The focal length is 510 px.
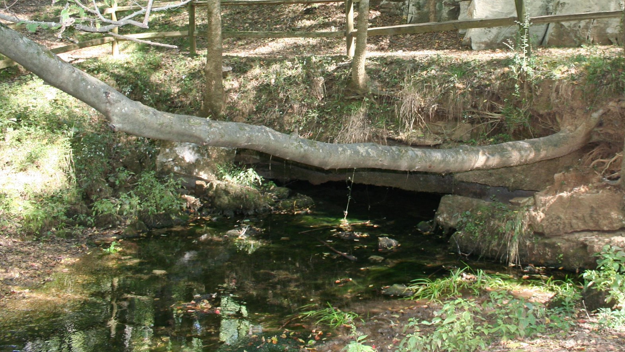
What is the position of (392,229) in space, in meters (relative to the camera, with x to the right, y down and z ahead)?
(1.22, 0.82, 7.76)

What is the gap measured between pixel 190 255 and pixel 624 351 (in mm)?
5088

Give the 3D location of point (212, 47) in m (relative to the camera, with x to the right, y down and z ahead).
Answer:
(-1.73, -2.21, 8.79)

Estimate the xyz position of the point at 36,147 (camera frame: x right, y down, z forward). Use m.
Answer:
(-4.36, -0.44, 8.07)

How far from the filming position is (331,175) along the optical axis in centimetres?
959

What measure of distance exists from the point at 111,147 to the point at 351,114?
14.1ft

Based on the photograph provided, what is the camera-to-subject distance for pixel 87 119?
9175 mm

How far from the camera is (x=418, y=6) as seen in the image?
1197 centimetres

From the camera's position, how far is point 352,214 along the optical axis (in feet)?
27.8

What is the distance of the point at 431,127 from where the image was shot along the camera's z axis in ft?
28.0

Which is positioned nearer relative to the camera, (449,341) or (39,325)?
(449,341)

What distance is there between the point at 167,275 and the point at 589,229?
207 inches

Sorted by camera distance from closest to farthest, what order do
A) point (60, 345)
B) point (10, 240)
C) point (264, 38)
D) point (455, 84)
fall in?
point (60, 345) < point (10, 240) < point (455, 84) < point (264, 38)

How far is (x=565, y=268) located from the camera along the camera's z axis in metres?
6.21

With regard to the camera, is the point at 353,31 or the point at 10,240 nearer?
the point at 10,240

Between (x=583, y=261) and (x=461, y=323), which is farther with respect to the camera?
(x=583, y=261)

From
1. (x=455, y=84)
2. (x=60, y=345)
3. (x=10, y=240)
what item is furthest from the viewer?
(x=455, y=84)

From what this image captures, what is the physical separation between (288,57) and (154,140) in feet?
10.4

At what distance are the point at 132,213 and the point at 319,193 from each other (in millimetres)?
3306

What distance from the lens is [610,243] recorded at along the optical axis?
5.91m

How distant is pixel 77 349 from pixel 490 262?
483cm

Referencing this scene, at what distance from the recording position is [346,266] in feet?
21.3

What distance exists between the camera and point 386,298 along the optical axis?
5569 millimetres
